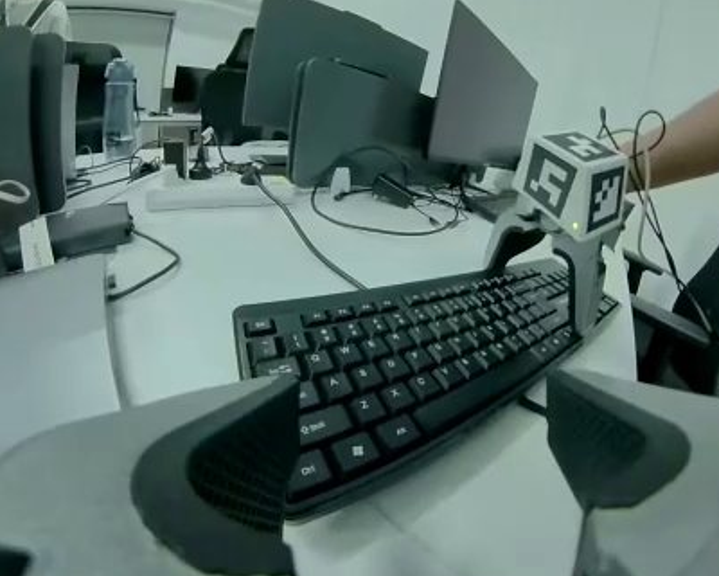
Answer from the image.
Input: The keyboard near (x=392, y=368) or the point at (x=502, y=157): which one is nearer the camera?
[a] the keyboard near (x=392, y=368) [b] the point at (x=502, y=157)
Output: [a] the keyboard near (x=392, y=368)
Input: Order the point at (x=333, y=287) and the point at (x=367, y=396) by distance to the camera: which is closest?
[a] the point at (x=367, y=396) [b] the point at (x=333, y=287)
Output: [a] the point at (x=367, y=396)
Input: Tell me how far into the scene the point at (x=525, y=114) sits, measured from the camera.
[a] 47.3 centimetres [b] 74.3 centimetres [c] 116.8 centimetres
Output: [b] 74.3 centimetres
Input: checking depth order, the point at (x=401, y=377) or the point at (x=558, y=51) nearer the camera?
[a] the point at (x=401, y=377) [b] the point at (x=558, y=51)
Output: [a] the point at (x=401, y=377)
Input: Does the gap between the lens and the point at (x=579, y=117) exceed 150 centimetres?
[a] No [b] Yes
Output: [a] No
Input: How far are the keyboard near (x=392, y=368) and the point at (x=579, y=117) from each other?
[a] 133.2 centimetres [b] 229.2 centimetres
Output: [a] 133.2 centimetres
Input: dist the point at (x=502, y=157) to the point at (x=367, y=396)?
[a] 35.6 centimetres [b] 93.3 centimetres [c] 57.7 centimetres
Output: [b] 93.3 centimetres
